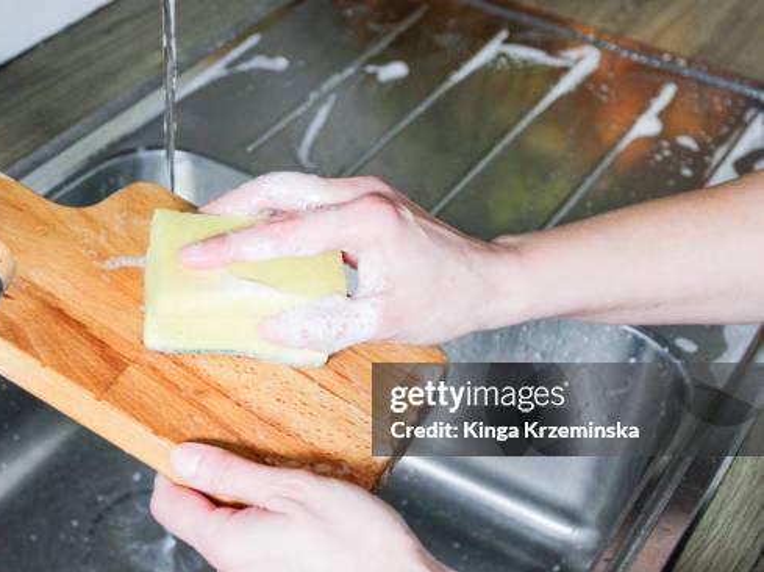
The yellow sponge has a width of 6.5 centimetres.
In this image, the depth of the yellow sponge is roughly 79.8 centimetres.
